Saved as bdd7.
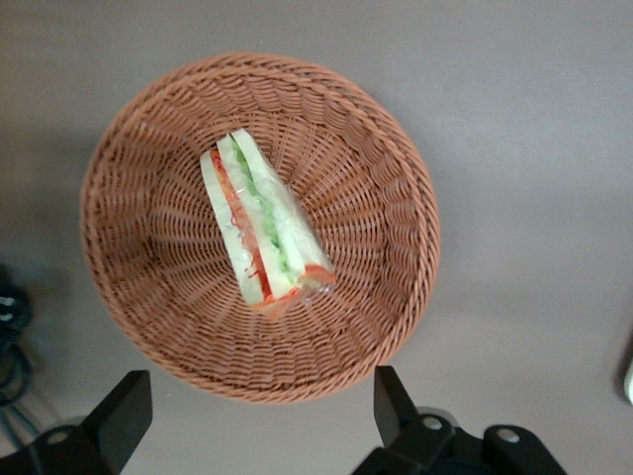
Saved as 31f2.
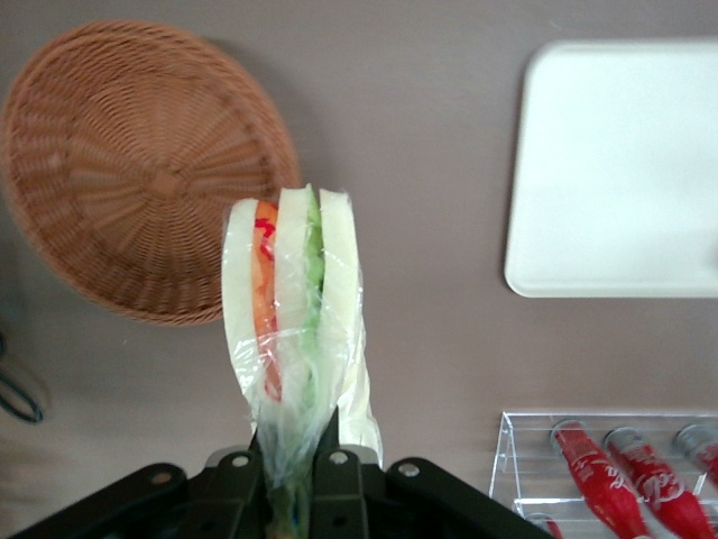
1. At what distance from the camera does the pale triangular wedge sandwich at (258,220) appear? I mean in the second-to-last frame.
about 260 mm
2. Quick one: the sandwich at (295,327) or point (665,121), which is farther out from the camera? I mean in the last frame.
point (665,121)
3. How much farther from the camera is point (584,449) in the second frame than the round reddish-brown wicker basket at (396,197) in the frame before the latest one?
220 mm
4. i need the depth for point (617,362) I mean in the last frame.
about 553 mm
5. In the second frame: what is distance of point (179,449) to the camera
about 613 mm
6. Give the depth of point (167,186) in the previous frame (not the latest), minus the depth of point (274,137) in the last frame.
-58 mm
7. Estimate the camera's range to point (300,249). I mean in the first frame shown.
about 248 mm
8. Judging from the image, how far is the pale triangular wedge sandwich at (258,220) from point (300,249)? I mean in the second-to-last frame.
about 37 mm
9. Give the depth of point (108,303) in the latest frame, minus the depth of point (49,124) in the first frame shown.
124 mm
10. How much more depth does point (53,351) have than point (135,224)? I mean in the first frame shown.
about 70 mm
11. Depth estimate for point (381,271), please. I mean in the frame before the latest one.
about 355 mm
